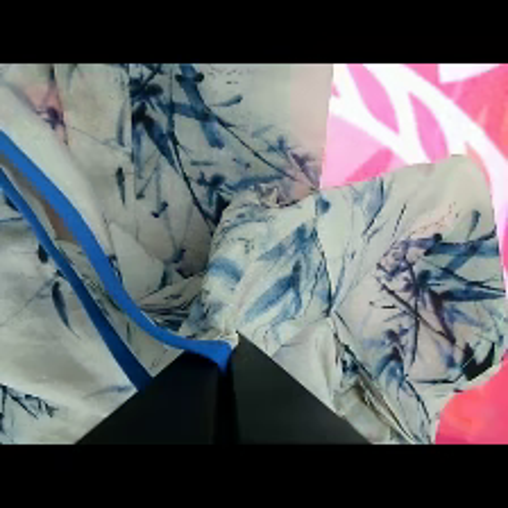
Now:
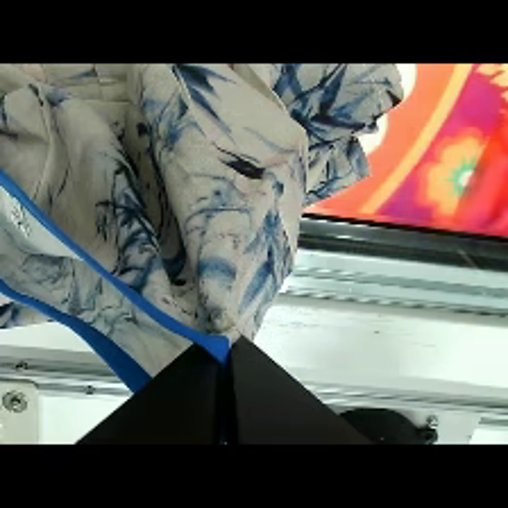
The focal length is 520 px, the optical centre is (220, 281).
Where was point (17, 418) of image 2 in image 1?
out of view
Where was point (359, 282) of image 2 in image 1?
out of view
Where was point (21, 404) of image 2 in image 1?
out of view
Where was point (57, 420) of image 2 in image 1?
out of view
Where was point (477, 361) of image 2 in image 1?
out of view
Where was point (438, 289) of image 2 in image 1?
out of view
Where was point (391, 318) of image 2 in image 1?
out of view
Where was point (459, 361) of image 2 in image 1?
out of view
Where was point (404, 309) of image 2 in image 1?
out of view
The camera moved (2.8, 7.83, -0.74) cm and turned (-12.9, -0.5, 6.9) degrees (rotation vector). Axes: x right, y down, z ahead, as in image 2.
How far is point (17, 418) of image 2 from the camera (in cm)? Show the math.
Same point in image 1: out of view, so can't triangulate
Estimated depth ≈ 44.4 cm
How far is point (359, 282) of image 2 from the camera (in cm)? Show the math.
Same point in image 1: out of view, so can't triangulate
Estimated depth ≈ 38.8 cm
